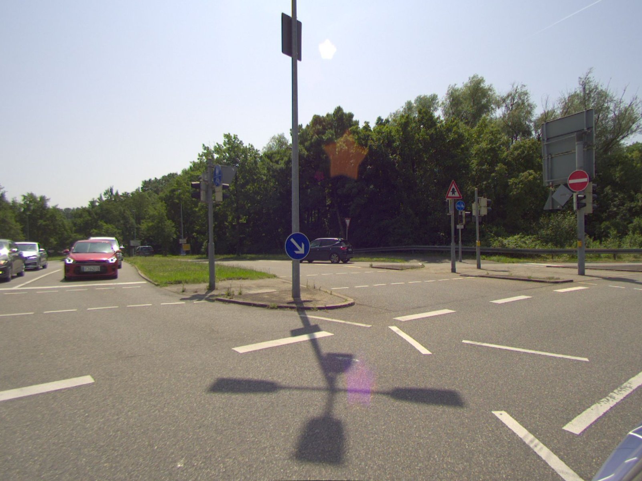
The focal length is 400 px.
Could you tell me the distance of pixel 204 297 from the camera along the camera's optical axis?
9.57 meters

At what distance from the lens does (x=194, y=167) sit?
147 feet

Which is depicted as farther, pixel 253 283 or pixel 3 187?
pixel 3 187

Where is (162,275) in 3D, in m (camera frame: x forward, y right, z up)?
(13.42, -5.31, -1.14)

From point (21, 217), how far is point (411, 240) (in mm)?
82659

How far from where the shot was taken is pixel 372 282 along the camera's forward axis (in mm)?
12163

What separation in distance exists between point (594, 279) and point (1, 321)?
1515 cm

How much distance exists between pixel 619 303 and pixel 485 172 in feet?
80.6

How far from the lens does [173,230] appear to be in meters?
72.1

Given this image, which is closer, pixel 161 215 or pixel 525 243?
pixel 525 243

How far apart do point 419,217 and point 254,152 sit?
15139mm

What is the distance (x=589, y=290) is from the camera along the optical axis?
33.4 feet

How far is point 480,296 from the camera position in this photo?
930 centimetres

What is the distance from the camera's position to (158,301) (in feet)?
29.4

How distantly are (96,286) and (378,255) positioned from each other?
19.2m

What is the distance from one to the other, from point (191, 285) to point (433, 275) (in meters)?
8.27

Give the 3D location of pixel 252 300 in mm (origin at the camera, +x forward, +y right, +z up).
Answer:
(8573, -1453, -1227)

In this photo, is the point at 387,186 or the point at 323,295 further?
the point at 387,186

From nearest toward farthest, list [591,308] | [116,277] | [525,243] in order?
1. [591,308]
2. [116,277]
3. [525,243]

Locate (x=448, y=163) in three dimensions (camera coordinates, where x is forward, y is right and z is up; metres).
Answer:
(31.27, 10.04, 5.81)

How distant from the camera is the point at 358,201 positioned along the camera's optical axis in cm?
3190

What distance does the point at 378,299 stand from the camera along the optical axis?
28.6 ft

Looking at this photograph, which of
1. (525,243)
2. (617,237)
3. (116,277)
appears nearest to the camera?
(116,277)
